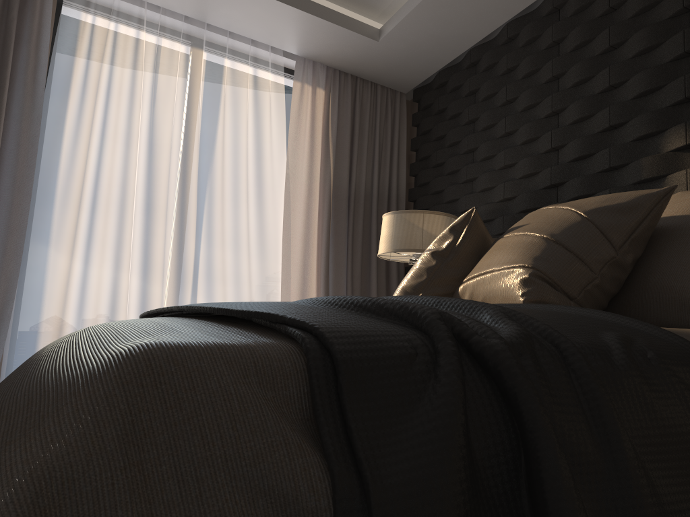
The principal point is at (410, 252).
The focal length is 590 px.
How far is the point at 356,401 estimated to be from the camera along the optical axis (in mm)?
520

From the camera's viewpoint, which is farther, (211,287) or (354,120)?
(354,120)

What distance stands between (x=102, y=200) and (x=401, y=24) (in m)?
2.06

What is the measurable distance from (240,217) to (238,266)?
32 cm

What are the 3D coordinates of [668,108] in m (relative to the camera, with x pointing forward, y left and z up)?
(2.51, -1.09, 0.61)

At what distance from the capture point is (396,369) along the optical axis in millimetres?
553

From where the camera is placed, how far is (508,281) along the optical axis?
62.4 inches

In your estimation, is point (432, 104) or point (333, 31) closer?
point (333, 31)

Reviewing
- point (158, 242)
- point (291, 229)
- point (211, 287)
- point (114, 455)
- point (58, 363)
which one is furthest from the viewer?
point (291, 229)

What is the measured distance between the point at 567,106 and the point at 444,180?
121 cm

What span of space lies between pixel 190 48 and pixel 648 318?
3.30 meters

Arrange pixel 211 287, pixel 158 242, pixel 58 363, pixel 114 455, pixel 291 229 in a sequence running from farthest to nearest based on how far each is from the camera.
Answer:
pixel 291 229 → pixel 211 287 → pixel 158 242 → pixel 58 363 → pixel 114 455

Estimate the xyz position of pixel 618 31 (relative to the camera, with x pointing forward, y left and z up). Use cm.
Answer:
(279, -98, 104)

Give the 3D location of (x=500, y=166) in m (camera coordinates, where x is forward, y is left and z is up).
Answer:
(3.52, -0.54, 0.51)

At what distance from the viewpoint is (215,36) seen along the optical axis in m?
3.84

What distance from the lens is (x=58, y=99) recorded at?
3.26 m

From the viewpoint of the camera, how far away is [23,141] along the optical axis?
3.08 m

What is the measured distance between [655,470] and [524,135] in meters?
2.85

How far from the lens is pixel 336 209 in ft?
13.9

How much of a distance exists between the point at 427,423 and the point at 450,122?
3764 millimetres

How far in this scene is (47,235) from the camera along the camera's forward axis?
3.18 meters

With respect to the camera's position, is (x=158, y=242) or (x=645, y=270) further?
(x=158, y=242)

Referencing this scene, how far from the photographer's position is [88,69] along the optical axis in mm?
3343
